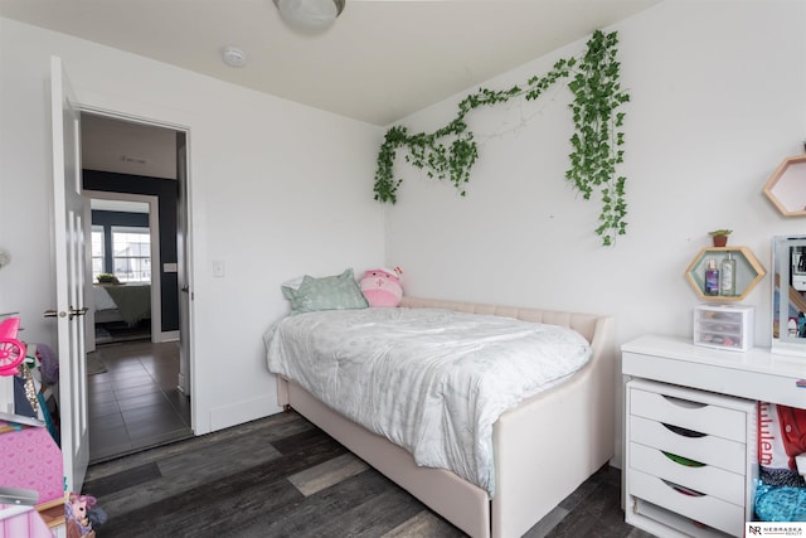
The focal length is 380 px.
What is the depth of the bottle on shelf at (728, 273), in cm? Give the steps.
Opposite edges: (727, 251), (727, 296)
True size ≈ 20.9 cm
Apparent size = 296 − 251 = 45 px
Distance = focal length × true size ÷ apparent size = 380 × 20.9 ÷ 45 = 176.5 cm
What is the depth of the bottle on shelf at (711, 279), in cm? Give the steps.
Opposite edges: (712, 258), (712, 296)
True size ≈ 17.5 cm
Apparent size = 296 − 258 = 38 px
Distance = focal length × true size ÷ apparent size = 380 × 17.5 ÷ 38 = 175.0 cm
